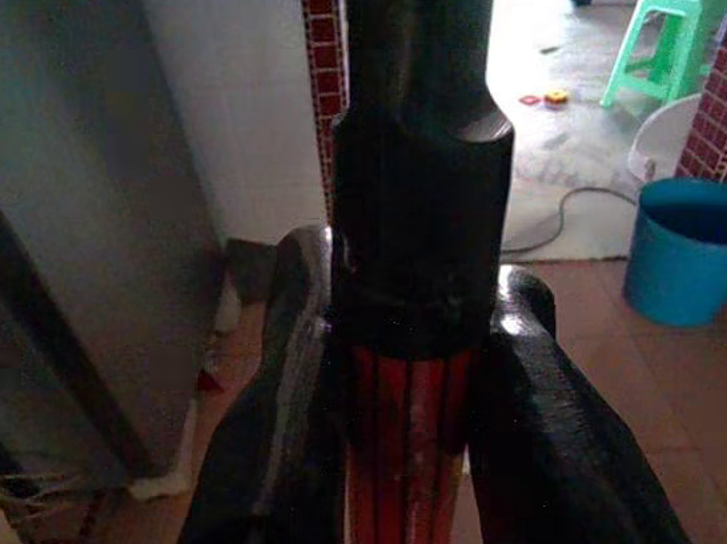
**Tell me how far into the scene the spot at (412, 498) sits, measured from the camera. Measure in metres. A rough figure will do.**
Its depth is about 0.09 m.

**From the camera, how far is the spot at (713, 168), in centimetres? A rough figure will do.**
The depth is 130 cm.

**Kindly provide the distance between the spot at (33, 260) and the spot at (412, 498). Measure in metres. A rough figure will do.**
Around 0.65 m.

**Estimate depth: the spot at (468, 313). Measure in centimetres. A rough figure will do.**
That's 7 cm.

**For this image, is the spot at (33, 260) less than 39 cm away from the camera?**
no

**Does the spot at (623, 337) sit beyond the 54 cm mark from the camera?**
yes

